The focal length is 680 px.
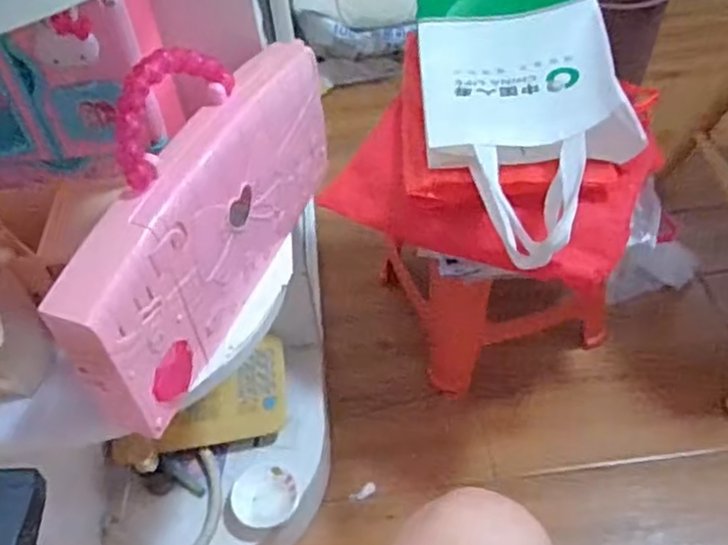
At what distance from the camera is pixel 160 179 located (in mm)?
471

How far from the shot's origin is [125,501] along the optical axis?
0.79 metres

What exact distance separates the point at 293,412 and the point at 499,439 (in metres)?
0.29

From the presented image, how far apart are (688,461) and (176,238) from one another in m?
0.75

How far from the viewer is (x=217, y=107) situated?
525 mm

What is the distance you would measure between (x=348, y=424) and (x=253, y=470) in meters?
0.18

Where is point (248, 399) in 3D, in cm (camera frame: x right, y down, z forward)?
(-14.4, 15.8, 85.1)

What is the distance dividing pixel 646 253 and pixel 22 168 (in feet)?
2.97

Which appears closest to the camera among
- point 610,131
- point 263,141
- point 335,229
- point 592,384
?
point 263,141

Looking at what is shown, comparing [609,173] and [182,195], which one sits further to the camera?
[609,173]

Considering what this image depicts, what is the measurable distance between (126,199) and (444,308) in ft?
1.73

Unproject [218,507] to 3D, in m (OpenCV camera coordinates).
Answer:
(-0.169, 0.272, 0.792)

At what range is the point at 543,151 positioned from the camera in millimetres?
700

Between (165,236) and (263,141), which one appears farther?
(263,141)

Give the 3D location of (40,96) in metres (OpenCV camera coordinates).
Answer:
(-0.250, -0.136, 0.529)

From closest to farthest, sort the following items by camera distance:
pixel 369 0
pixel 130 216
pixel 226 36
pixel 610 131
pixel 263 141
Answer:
pixel 130 216 → pixel 263 141 → pixel 610 131 → pixel 226 36 → pixel 369 0

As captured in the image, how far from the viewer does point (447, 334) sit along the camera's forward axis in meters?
0.91

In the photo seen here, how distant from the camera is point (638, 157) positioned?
2.317 feet

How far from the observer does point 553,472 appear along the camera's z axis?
88.6 cm

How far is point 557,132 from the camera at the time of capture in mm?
676

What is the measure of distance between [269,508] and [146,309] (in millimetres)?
405

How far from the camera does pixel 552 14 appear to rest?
0.78 meters

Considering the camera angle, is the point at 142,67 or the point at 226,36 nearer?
the point at 142,67
